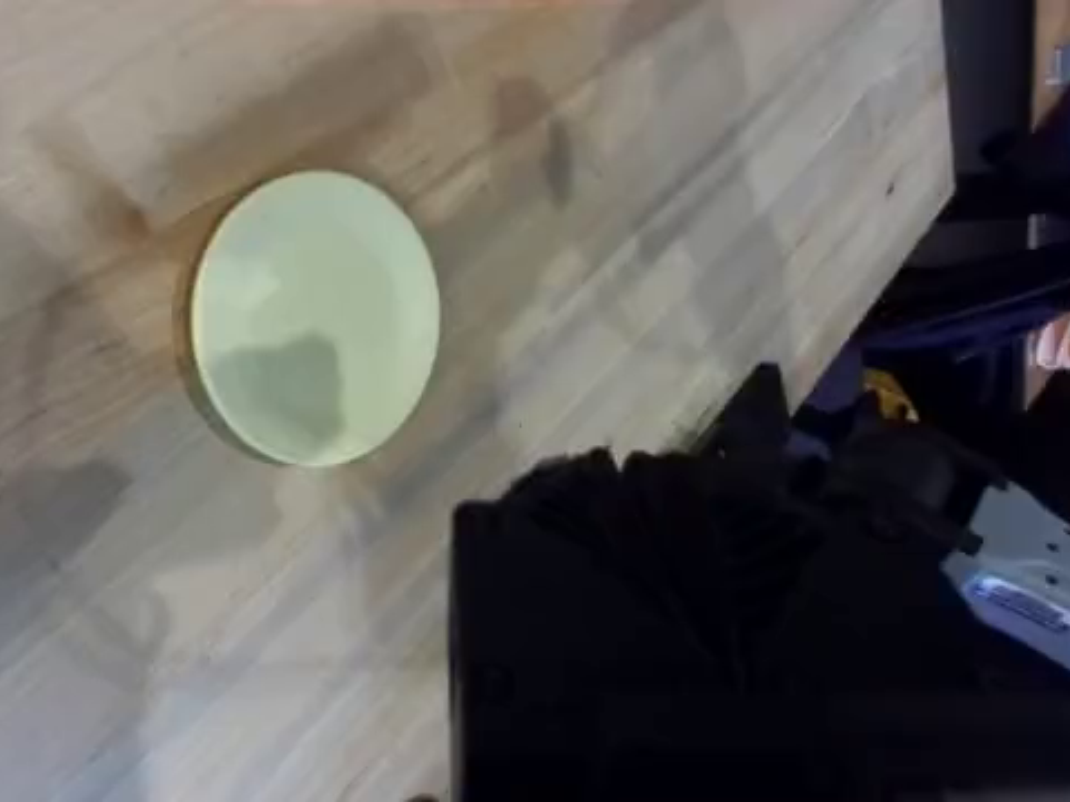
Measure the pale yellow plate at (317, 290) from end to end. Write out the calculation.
Actual size: about 11.4 cm
Edges: (315, 172), (315, 464)
Apparent size = 464 - 172 = 292 px
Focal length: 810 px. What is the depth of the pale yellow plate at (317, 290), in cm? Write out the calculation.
Depth = focal length * actual size / apparent size = 810 * 11.4 / 292 = 31.6 cm
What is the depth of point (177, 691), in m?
0.30
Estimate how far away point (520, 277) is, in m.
0.40
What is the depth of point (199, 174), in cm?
28.4
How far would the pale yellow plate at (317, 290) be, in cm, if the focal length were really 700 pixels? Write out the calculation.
Depth = focal length * actual size / apparent size = 700 * 11.4 / 292 = 27.3 cm
